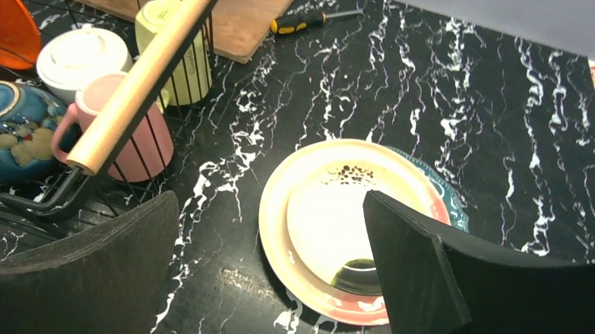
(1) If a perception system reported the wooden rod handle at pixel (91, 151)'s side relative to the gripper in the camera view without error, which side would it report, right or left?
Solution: Left.
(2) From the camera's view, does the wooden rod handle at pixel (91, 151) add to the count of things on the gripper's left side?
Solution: Yes.
